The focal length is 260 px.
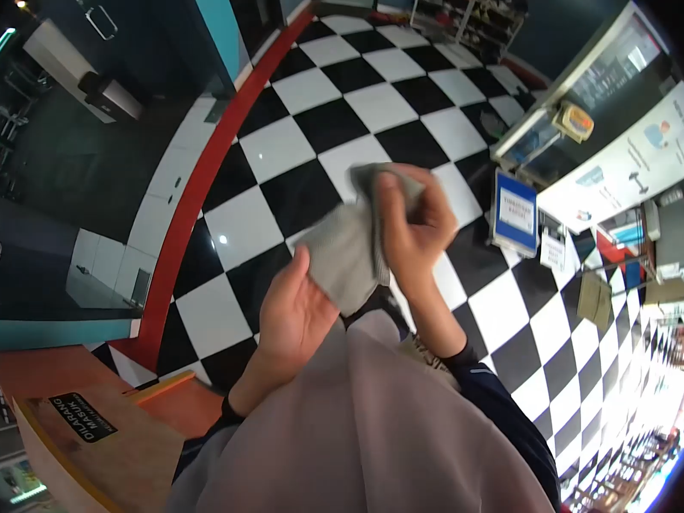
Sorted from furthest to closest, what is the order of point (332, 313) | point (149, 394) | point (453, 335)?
point (149, 394) → point (453, 335) → point (332, 313)

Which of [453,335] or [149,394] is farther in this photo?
[149,394]

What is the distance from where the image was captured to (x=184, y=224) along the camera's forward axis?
1425 mm

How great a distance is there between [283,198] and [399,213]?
54.39 inches

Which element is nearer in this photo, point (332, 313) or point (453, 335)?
point (332, 313)

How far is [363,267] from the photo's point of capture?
241 mm

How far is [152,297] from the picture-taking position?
134.7cm

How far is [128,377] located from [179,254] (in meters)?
1.054

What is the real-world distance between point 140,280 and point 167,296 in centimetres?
28.3

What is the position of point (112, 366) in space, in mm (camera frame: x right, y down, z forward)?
(-1725, 831, 1292)

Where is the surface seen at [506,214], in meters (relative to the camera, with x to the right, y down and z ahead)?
(1.025, -0.265, 1.394)

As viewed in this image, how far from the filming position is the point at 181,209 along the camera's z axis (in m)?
1.437

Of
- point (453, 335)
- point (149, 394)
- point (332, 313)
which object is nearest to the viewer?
point (332, 313)

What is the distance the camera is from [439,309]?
28.2 cm

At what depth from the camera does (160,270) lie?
1368 millimetres

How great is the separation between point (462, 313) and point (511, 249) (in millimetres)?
567

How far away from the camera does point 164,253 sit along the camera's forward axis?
139.3 centimetres

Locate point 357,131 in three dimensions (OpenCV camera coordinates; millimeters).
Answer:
(106, -790, 1540)

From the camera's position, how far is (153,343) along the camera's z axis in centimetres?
130.9

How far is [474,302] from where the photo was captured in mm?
1429

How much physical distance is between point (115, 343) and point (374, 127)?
2.372m

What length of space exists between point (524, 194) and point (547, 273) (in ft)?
1.863
